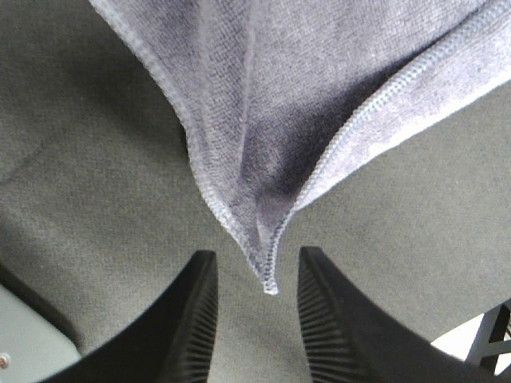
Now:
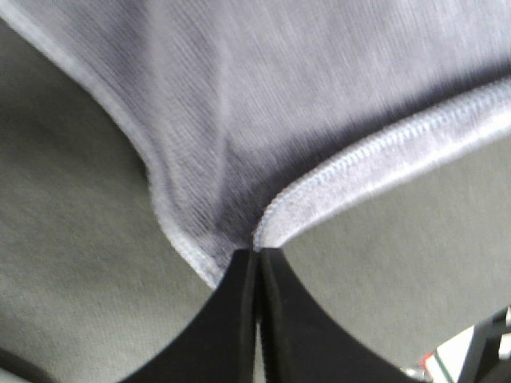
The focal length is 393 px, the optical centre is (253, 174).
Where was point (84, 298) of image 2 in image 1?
[117, 252]
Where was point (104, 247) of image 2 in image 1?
[140, 205]
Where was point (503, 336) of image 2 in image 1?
[500, 355]
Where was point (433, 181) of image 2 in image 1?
[423, 172]
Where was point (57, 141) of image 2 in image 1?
[117, 107]
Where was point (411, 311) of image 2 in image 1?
[403, 301]
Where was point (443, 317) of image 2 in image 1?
[434, 311]
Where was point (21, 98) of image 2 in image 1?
[96, 69]
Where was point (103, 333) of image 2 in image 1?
[128, 289]
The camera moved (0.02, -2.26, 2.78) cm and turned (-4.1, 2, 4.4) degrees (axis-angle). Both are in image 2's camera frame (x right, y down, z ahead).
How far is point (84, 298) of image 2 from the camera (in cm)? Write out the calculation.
Match in image 1: (117, 252)
Lens distortion: small
Without the rotation = (117, 252) rotated by (4.1, -2, -4.4) degrees = (109, 235)
Disparity in y = 235 − 298 = -63 px
Pixels from centre = 235 − 174 = 61 px
Depth = (focal length × move down − pixels from centre × move ahead) ÷ disparity = (393 × (-2.26) − 61 × 2.78) ÷ (-63) = (-888.18 − 169.58) ÷ (-63) = -1057.76 ÷ (-63) = 16.8 cm
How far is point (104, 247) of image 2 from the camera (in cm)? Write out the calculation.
Match in image 1: (140, 205)
Lens distortion: small
Without the rotation = (140, 205) rotated by (4.1, -2, -4.4) degrees = (127, 186)
Disparity in y = 186 − 247 = -61 px
Pixels from centre = 186 − 174 = 12 px
Depth = (focal length × move down − pixels from centre × move ahead) ÷ disparity = (393 × (-2.26) − 12 × 2.78) ÷ (-61) = (-888.18 − 33.36) ÷ (-61) = -921.54 ÷ (-61) = 15.1 cm
